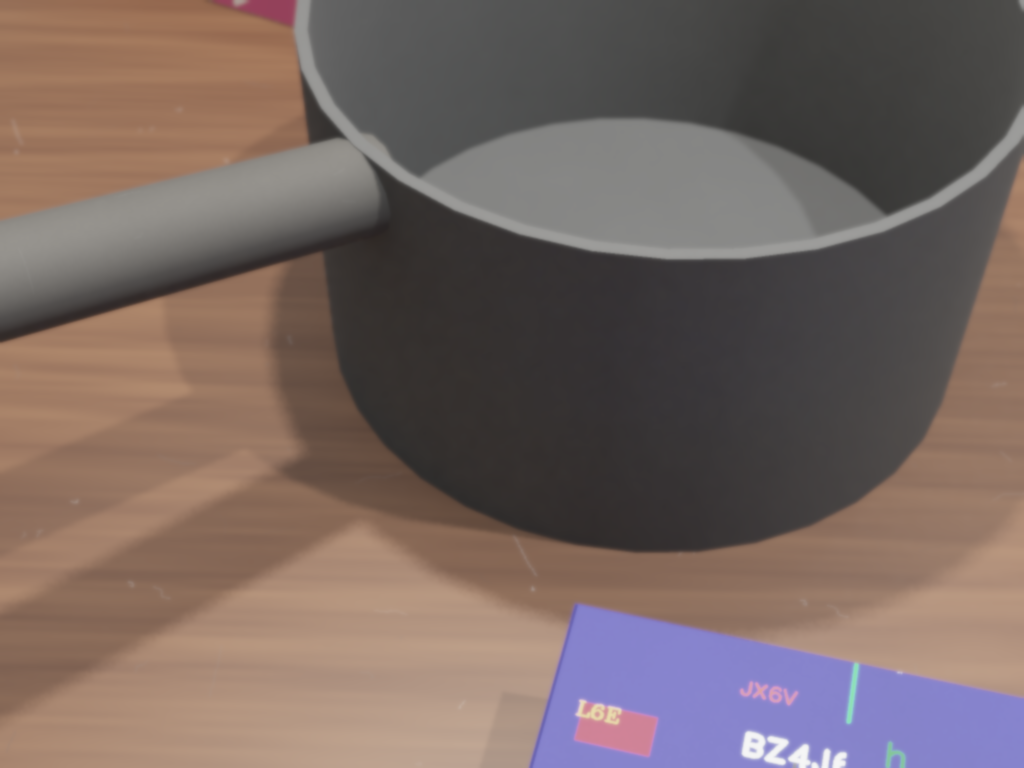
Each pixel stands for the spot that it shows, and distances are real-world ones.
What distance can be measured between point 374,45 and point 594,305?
0.133 m

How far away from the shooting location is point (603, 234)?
47.1cm

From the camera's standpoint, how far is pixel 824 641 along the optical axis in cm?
38.2

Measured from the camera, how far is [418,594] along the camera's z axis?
39.0 centimetres

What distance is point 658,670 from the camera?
332mm

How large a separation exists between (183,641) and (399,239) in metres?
0.104

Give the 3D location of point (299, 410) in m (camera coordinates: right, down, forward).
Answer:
(-0.054, 0.007, 0.429)

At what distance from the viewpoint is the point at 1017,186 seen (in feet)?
1.622

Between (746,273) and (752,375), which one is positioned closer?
(746,273)

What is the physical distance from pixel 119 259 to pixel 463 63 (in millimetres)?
180

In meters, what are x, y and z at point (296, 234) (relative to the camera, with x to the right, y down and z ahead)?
(-0.043, -0.030, 0.342)

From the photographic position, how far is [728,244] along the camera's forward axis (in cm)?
46.9

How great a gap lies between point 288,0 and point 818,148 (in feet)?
0.574

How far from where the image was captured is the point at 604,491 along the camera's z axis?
1.259 feet

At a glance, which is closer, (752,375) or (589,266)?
(589,266)

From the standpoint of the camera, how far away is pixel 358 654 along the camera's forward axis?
0.378 m

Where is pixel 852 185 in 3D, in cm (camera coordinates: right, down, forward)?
(9.8, -5.7, 48.6)

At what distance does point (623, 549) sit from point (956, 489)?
3.33 inches

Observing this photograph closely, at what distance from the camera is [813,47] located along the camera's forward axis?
1.545 ft

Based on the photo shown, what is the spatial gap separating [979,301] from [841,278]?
134 mm
